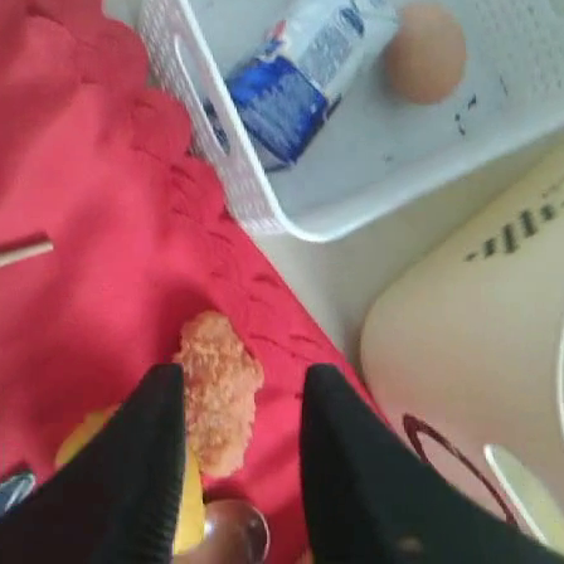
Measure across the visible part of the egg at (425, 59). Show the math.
True size ≈ 5.4 cm
Opposite edges: (425, 1), (425, 103)
Size in pixels = 103 − 1 = 102 px
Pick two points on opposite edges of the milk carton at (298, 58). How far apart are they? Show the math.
True size ≈ 4.3 cm
Opposite edges: (272, 34), (341, 98)
Size in pixels = √((341 − 272)² + (98 − 34)²) = 94 px
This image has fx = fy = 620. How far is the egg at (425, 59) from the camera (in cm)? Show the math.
Depth = focal length × true size / size in pixels = 620 × 5.4 / 102 = 32.8 cm
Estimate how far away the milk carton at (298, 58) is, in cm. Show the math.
Depth = focal length × true size / size in pixels = 620 × 4.3 / 94 = 28.4 cm
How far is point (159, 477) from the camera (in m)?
0.09
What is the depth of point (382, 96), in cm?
34.6
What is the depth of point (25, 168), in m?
0.28
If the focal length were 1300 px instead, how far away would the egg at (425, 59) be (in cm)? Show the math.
Depth = focal length × true size / size in pixels = 1300 × 5.4 / 102 = 68.8 cm
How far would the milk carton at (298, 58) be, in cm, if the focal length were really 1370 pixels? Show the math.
Depth = focal length × true size / size in pixels = 1370 × 4.3 / 94 = 62.7 cm
